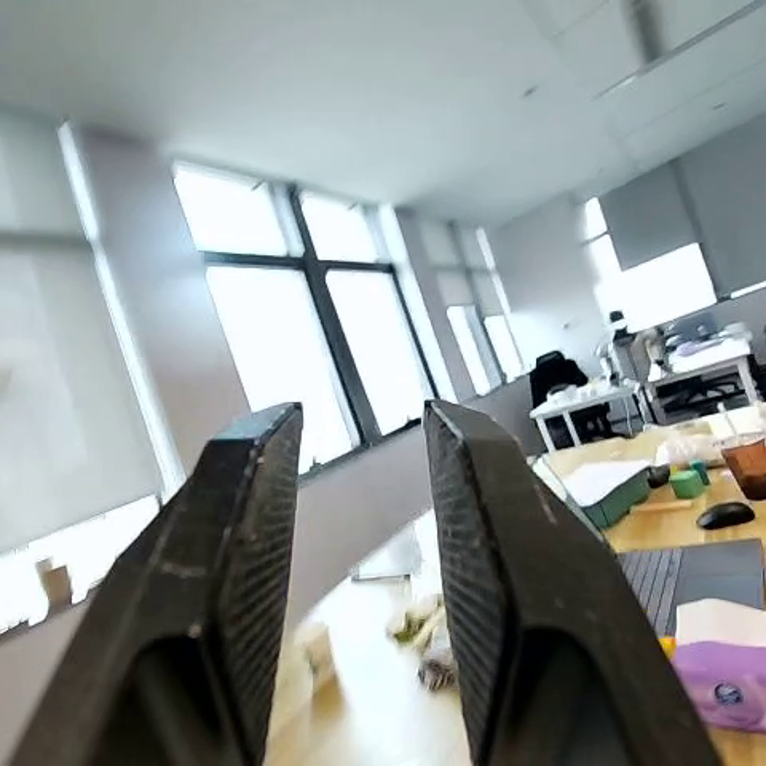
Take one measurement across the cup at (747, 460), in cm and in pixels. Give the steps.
Actual size ≈ 11.4 cm
Endpoints: (741, 436), (757, 500)
Size in the image = √((757 - 741)² + (500 - 436)²) = 66 px
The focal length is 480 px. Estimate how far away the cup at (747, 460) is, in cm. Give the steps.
Depth = focal length · actual size / size in the image = 480 · 11.4 / 66 = 82.9 cm
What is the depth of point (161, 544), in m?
0.062
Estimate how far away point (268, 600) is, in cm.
7.0
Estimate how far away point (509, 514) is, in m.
0.063
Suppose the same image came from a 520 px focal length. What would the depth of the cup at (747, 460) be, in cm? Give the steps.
Depth = focal length · actual size / size in the image = 520 · 11.4 / 66 = 89.8 cm
